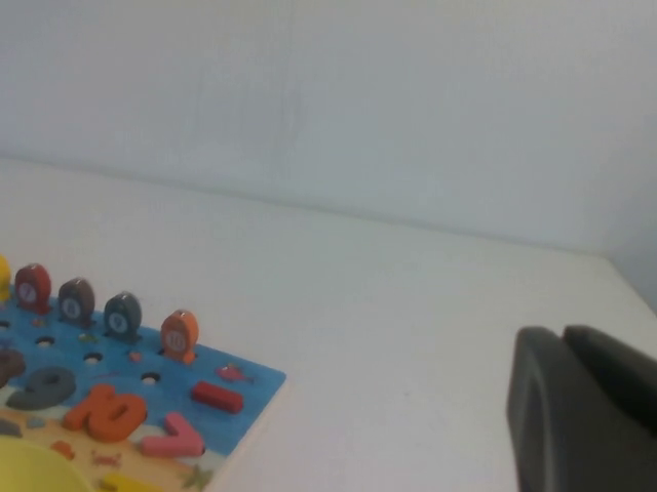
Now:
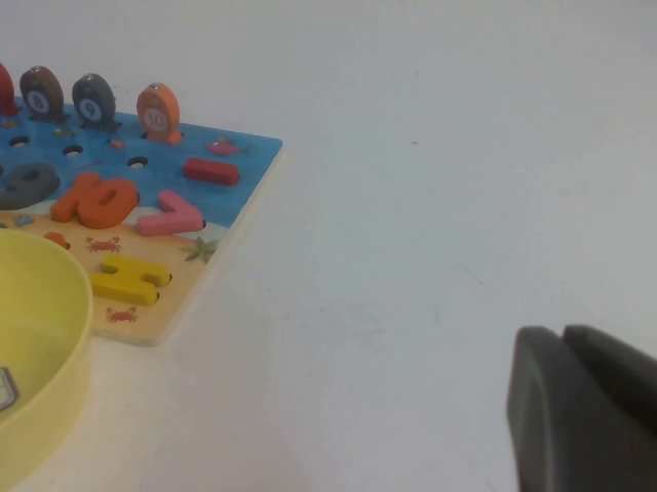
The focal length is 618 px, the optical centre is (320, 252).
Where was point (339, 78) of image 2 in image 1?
[342, 320]
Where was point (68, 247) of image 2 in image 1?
[71, 458]
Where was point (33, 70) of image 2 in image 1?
[75, 281]
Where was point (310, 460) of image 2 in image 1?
out of view
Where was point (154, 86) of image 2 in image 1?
[181, 312]
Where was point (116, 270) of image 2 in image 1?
[115, 487]
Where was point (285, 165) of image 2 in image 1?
[286, 399]
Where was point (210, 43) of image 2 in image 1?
[232, 270]
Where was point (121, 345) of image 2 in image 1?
out of view
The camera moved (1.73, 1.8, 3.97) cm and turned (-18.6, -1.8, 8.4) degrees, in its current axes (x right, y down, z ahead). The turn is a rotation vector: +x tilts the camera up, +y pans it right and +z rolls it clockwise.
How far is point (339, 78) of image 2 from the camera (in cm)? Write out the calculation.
In image 1: (342, 320)
Lens distortion: small
Corrected for the turn = (342, 320) rotated by (18.6, 1.8, -8.4) degrees = (357, 112)
Disparity in y = 112 − 78 = 34 px
Pixels from centre = 112 − 252 = -140 px
Depth = (focal length × move down − pixels from centre × move ahead) ÷ disparity = (618 × 1.8 − (-140) × 3.97) ÷ 34 = (1112.4 − (-555.8)) ÷ 34 = 1668.2 ÷ 34 = 49.1 cm
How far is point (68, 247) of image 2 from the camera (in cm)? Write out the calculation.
In image 1: (71, 458)
Lens distortion: small
Corrected for the turn = (71, 458) rotated by (18.6, 1.8, -8.4) degrees = (123, 280)
Disparity in x = 123 − 68 = 55 px
Pixels from centre = 123 − 320 = -197 px
Depth = (focal length × move right − pixels from centre × move ahead) ÷ disparity = (618 × 1.73 − (-197) × 3.97) ÷ 55 = (1069.14 − (-782.09)) ÷ 55 = 1851.23 ÷ 55 = 33.7 cm
